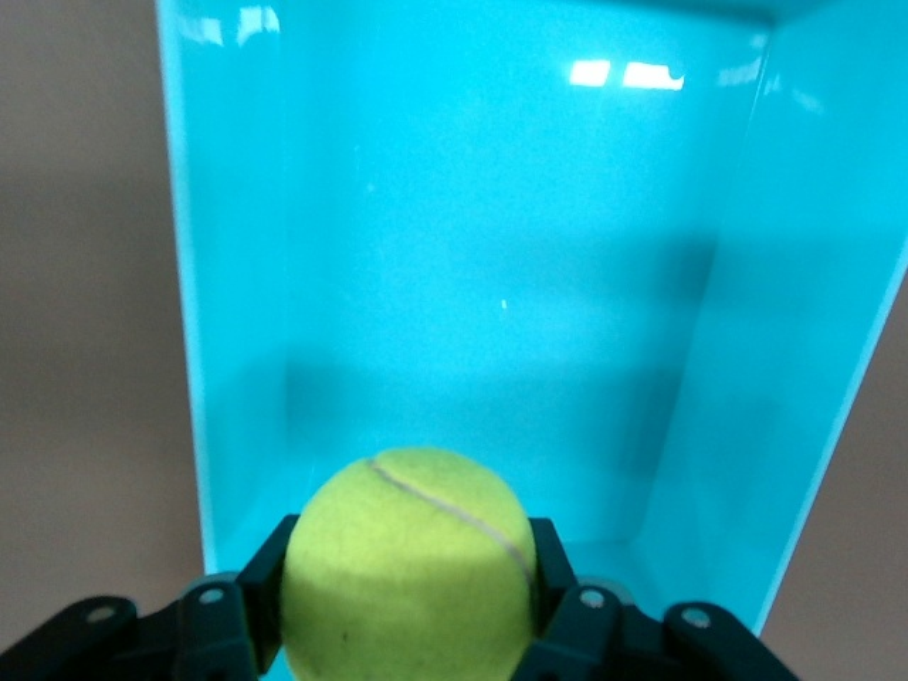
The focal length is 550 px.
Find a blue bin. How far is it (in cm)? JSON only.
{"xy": [578, 244], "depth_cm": 28.3}
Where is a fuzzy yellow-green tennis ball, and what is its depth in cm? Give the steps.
Location: (412, 563)
Endpoints: (285, 564), (534, 564)
Apparent size = 534 − 285 = 249 px
Physical size ≈ 5.8 cm
Depth = focal length × physical size / apparent size = 550 × 5.8 / 249 = 12.8 cm
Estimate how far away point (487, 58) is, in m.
0.247
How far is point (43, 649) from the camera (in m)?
0.096
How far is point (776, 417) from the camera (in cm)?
24.2
